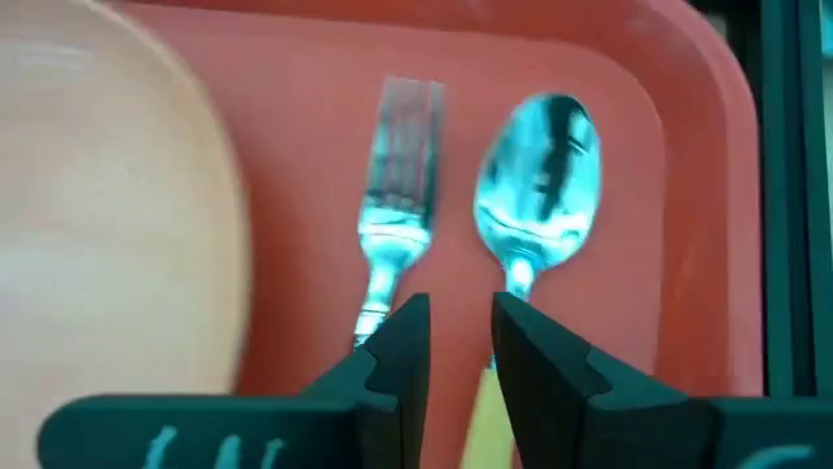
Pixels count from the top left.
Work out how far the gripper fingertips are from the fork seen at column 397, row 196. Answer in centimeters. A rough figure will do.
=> 5 centimeters.
